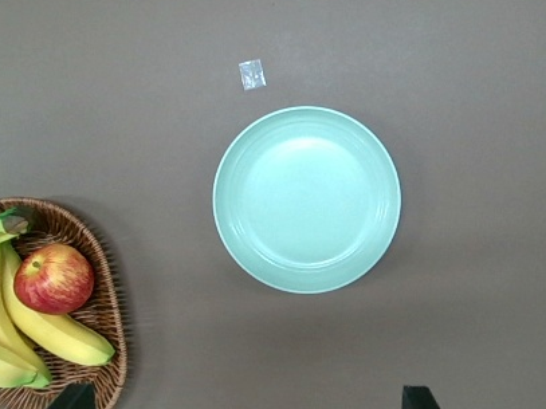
More than 30 cm between the camera and the brown wicker basket at x=107, y=334?
A: No B: Yes
Answer:
B
camera to the spot at x=112, y=145 distance pls
A: 58.6 cm B: 126.6 cm
Answer:
A
What depth does the camera see the spot at x=196, y=396 at?
A: 29.2 cm B: 60.9 cm C: 14.0 cm
Answer:
B
The spot at x=44, y=314 is how far from the camera?
A: 111.1 cm B: 56.6 cm
Answer:
B
Estimate how far from the lens the spot at x=525, y=30 is.
A: 25.0 cm B: 52.8 cm
Answer:
B
Estimate the camera's range to the spot at x=58, y=48.
A: 201.2 cm B: 87.9 cm C: 58.1 cm D: 133.0 cm
Answer:
C
Any idea how far the brown wicker basket at x=107, y=334 is from the spot at x=44, y=314?
A: 3.5 cm B: 7.2 cm C: 0.8 cm D: 1.7 cm
Answer:
B
What distance separates the spot at x=175, y=295 from the camera?
A: 117.2 cm B: 59.8 cm
Answer:
B
